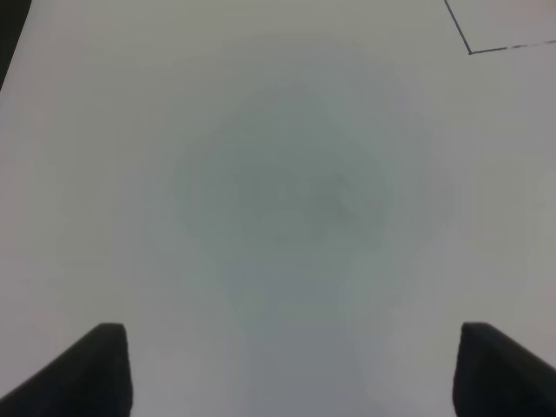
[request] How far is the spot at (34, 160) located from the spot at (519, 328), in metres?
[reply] 0.383 m
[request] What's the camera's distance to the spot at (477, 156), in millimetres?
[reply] 410 mm
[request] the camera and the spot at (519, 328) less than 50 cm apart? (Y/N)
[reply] Y
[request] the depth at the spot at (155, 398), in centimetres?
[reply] 32.9 cm
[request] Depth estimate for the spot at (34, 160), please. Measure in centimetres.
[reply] 43.1 cm
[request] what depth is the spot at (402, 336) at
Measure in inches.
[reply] 13.4 in
